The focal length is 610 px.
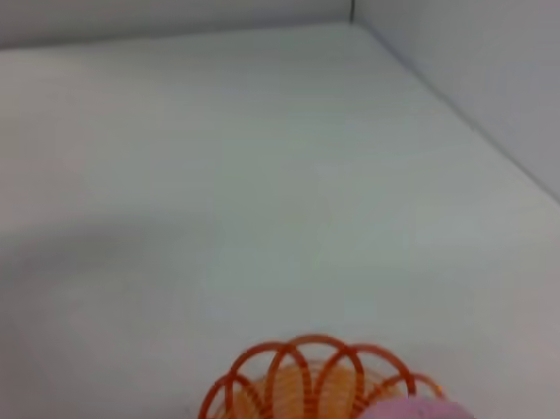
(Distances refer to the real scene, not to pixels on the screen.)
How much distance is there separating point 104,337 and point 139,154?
0.626 ft

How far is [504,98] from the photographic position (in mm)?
514

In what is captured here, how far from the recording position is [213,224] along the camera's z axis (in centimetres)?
43.7

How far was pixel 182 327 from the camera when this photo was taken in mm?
361

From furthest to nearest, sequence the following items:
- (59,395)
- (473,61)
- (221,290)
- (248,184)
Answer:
(473,61), (248,184), (221,290), (59,395)

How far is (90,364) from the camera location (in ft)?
1.107

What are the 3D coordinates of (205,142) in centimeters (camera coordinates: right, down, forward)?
(-6.4, -5.7, 52.2)

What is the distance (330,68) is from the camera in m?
0.646

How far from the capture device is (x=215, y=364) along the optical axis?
0.341 metres

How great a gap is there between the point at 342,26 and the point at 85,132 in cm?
35.5

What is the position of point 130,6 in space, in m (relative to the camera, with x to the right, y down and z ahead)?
(-0.161, -0.218, 0.664)

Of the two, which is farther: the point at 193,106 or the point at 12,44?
the point at 12,44

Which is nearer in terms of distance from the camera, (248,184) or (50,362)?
(50,362)

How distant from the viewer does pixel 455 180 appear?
1.625 feet

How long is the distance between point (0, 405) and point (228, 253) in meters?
0.161

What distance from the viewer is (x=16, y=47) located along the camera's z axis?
654 millimetres

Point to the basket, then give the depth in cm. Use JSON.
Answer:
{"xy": [290, 401], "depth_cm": 29.9}

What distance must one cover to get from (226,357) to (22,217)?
0.189 m
